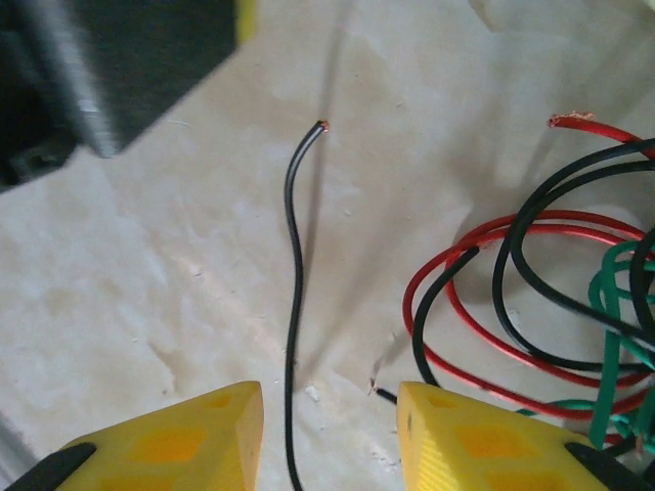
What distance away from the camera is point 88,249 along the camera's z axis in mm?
174

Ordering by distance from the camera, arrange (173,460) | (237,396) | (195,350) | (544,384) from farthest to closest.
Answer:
(195,350) > (544,384) > (237,396) > (173,460)

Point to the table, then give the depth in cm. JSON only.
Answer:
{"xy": [154, 286], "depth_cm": 16.9}

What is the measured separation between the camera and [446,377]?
150mm

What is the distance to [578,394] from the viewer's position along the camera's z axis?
5.61 inches

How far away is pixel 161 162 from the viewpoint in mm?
166

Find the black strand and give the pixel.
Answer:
[294,306]

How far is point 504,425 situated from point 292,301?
100 millimetres

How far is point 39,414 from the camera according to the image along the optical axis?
0.600 feet

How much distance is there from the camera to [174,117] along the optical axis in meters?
0.164

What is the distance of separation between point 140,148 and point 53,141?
9.9 centimetres

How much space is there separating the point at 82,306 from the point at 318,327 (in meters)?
0.106

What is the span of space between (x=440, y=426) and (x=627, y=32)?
0.145 m

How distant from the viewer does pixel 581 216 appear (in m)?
0.136

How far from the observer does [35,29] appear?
0.191 ft

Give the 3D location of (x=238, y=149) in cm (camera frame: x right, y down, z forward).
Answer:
(-3.5, -4.0, 16.0)

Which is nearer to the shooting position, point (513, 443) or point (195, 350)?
point (513, 443)

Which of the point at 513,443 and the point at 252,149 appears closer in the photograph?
the point at 513,443

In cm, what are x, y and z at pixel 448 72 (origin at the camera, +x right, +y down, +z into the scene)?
(4.3, -6.4, 14.4)
